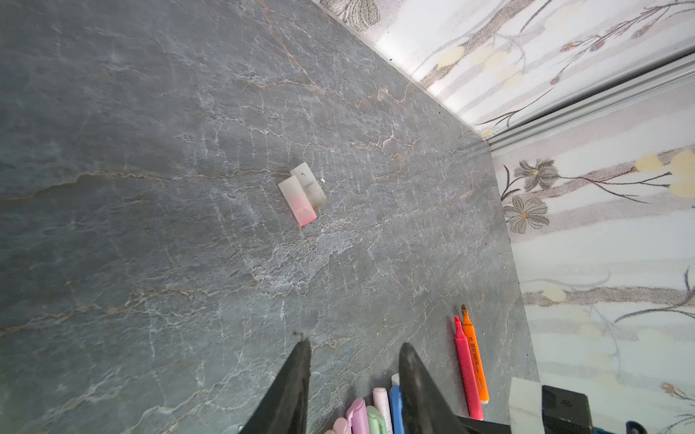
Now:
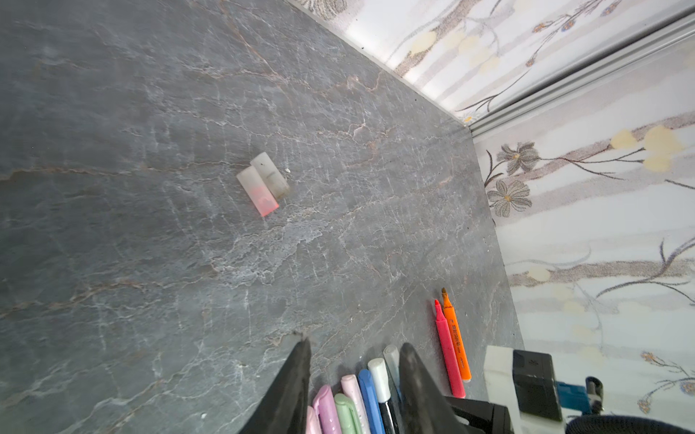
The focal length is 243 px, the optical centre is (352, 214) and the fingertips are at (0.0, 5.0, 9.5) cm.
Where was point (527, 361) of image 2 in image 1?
[559, 400]
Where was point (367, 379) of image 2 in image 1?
[396, 396]
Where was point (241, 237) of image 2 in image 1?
[279, 247]
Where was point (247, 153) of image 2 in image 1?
[286, 162]
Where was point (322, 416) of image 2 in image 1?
[355, 428]
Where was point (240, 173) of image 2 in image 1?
[282, 182]
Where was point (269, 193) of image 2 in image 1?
[309, 203]
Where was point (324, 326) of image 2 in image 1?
[352, 340]
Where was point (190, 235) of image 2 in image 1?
[234, 243]
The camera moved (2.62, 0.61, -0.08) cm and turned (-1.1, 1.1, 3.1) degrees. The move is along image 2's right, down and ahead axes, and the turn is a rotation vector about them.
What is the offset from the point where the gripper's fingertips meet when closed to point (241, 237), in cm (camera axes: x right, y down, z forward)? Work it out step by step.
Same point in image 1: (279, 247)
Lens distortion: small
Corrected for the turn = (279, 247) rotated by (1.1, -1.1, -3.1) degrees = (276, 246)
Shift in x = 276 - 241 = 35 px
Pixels from centre = 276 - 352 = -76 px
Depth = (focal length × move right - pixels from centre × move ahead) / shift = (243 × 2.62 - (-76) × (-0.08)) / 35 = (636.66 - 6.08) / 35 = 630.58 / 35 = 18.0 cm
Right of the camera = (x - centre x) × depth / focal length = (241 - 352) × 18.0 / 243 = -8.2 cm
Down from the camera = (y - centre y) × depth / focal length = (237 - 214) × 18.0 / 243 = 1.7 cm
Offset = (right, down, depth) - fingertips = (-8.2, 1.7, 18.0) - (0.0, 5.0, 9.5) = (-8.2, -3.3, 8.5) cm
Would the fingertips close on that exact spot? no
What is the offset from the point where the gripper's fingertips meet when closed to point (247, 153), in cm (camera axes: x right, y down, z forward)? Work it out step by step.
Same point in image 1: (286, 162)
Lens distortion: small
Corrected for the turn = (286, 162) rotated by (1.1, -1.1, -3.1) degrees = (278, 161)
Shift in x = 278 - 247 = 31 px
Pixels from centre = 278 - 352 = -74 px
Depth = (focal length × move right - pixels from centre × move ahead) / shift = (243 × 2.62 - (-74) × (-0.08)) / 31 = (636.66 - 5.92) / 31 = 630.74 / 31 = 20.3 cm
Right of the camera ≈ -8.9 cm
Down from the camera ≈ -4.8 cm
Offset = (right, down, depth) - fingertips = (-8.9, -4.8, 20.3) - (0.0, 5.0, 9.5) = (-8.9, -9.8, 10.8) cm
Would the fingertips close on that exact spot? no
